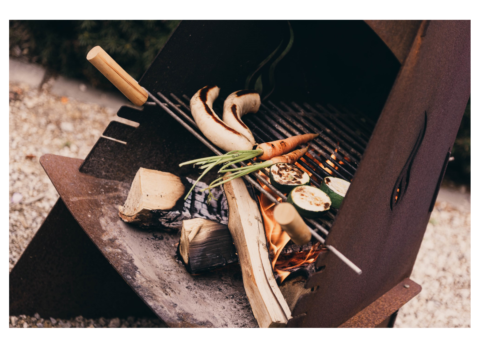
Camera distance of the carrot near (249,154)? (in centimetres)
73.2 centimetres

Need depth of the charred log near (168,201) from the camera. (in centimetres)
80.7 centimetres

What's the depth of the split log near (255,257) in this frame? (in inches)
28.2 inches

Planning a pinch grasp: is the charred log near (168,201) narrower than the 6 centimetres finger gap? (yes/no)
No

